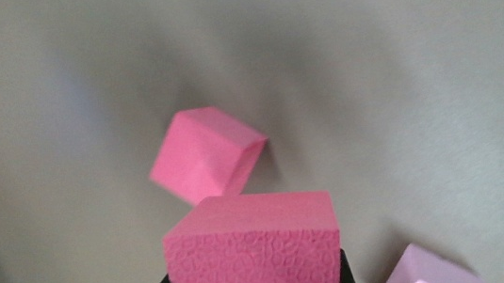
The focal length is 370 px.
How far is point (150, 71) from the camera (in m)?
0.341
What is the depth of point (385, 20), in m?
0.286
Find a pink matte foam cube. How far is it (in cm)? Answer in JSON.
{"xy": [422, 277], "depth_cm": 25.3}
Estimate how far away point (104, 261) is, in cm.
38.1
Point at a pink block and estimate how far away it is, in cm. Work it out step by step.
Pixel: (252, 260)
Edges: (170, 278), (338, 272)
Apparent size = sqrt((338 - 170)^2 + (278 - 272)^2) = 168 px
True size ≈ 5.9 cm
Depth = focal length * true size / apparent size = 370 * 5.9 / 168 = 13.0 cm
